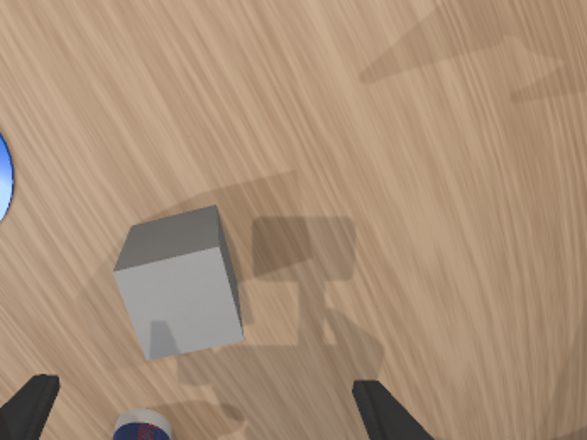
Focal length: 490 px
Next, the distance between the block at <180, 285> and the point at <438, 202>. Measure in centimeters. Around 17.6 cm
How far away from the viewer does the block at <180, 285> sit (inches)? Around 9.0 in
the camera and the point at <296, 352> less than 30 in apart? Yep
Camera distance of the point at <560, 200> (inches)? Around 12.8 in
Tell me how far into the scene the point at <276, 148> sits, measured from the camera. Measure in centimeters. Around 28.0 cm
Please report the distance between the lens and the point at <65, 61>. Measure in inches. Around 9.5 in
